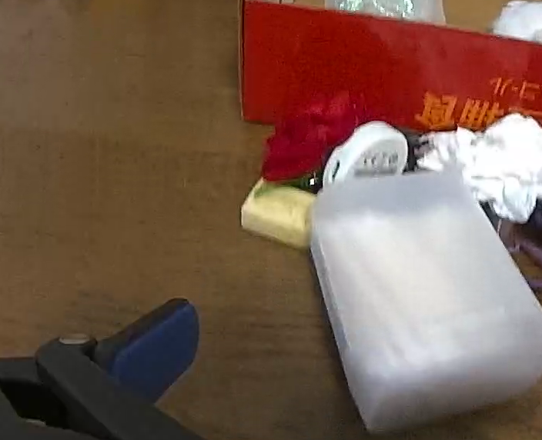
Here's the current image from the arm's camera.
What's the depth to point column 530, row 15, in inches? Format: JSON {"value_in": 11.4}
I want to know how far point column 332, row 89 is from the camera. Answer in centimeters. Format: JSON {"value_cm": 26.5}
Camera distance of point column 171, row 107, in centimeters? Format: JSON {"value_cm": 29.5}
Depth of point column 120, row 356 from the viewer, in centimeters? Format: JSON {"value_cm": 10.7}
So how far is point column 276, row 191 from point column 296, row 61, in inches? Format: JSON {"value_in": 2.5}
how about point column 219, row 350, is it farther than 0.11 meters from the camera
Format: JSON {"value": true}
